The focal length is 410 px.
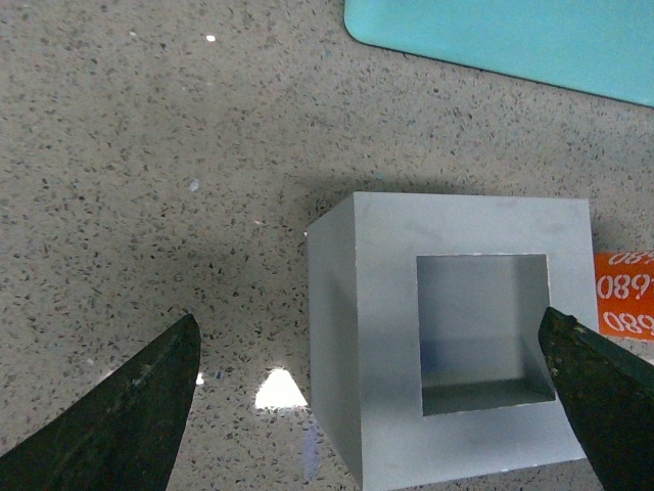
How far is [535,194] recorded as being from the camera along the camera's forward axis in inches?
9.20

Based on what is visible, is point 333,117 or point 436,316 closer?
point 436,316

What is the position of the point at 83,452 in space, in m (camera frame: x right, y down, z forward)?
(-0.036, 0.030, 0.060)

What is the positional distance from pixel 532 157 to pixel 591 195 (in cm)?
4.6

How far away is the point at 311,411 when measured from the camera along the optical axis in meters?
0.191

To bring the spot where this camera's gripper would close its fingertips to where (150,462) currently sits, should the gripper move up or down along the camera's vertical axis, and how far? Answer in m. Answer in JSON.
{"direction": "down", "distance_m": 0.022}

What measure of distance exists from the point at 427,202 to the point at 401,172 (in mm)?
90

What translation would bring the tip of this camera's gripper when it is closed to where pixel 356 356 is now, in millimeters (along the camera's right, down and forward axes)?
(-1, 13, 19)

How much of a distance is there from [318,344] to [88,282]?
0.335 feet

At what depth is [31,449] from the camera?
0.061 meters

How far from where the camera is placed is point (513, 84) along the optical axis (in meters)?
0.236

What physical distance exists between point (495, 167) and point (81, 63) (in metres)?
0.214

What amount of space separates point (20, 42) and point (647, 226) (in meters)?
0.351

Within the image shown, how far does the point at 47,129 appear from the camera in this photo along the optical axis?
0.176m

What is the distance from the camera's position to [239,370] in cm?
18.5

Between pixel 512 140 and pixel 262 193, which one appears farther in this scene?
pixel 512 140

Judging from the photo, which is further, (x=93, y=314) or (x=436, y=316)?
(x=93, y=314)

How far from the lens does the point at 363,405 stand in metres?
0.118

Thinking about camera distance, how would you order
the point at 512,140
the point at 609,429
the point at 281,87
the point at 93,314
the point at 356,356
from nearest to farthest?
the point at 609,429
the point at 356,356
the point at 93,314
the point at 281,87
the point at 512,140

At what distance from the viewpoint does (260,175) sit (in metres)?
0.196

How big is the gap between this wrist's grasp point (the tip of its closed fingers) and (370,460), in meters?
0.045

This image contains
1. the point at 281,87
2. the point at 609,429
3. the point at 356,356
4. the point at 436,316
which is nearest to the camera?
the point at 609,429

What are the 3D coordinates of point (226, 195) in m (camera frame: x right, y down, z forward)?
(-0.047, -0.026, 0.191)

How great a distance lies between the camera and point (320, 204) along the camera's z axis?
202mm

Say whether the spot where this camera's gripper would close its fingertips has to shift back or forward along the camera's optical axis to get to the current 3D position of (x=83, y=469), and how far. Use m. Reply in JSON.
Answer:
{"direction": "back", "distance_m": 0.042}

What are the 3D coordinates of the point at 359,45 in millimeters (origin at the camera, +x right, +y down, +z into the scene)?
(17, -109, 215)

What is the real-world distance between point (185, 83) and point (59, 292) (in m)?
0.109
